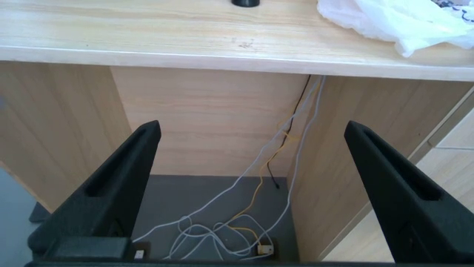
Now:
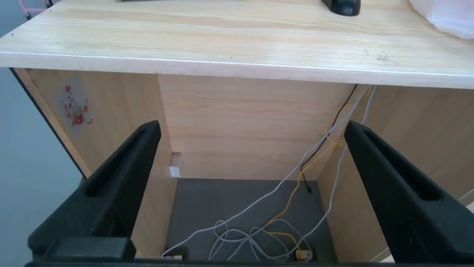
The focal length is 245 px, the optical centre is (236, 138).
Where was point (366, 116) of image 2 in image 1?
[317, 109]
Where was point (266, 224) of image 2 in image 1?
[230, 219]
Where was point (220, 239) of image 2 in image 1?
[183, 234]
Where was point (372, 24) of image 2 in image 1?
[263, 14]
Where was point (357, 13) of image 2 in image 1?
[256, 4]
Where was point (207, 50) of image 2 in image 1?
[69, 38]
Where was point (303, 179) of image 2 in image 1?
[269, 175]
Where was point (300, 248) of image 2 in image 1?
[261, 243]
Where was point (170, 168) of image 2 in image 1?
hidden
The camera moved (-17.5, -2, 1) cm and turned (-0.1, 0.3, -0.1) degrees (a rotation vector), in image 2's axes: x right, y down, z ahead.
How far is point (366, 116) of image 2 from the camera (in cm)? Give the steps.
In image 1: (317, 109)
Lens distortion: small
Without the rotation = (317, 109) rotated by (0.1, -0.3, 0.1) degrees = (316, 109)
Parallax in x = 316 - 366 = -50 px
Pixels from centre = 316 - 236 = 80 px
Depth = (focal length * move right - pixels from centre * move ahead) / parallax = (245 * (-17.5) - 80 * 1) / (-50) = (-4287.5 - 80) / (-50) = -4367.5 / (-50) = 87.3 cm
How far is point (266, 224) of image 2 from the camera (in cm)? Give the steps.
In image 1: (230, 219)
Lens distortion: small
Without the rotation = (230, 219) rotated by (0.1, -0.3, 0.1) degrees = (229, 219)
Parallax in x = 229 - 266 = -37 px
Pixels from centre = 229 - 236 = -7 px
Depth = (focal length * move right - pixels from centre * move ahead) / parallax = (245 * (-17.5) - (-7) * 1) / (-37) = (-4287.5 - (-7)) / (-37) = -4280.5 / (-37) = 115.7 cm
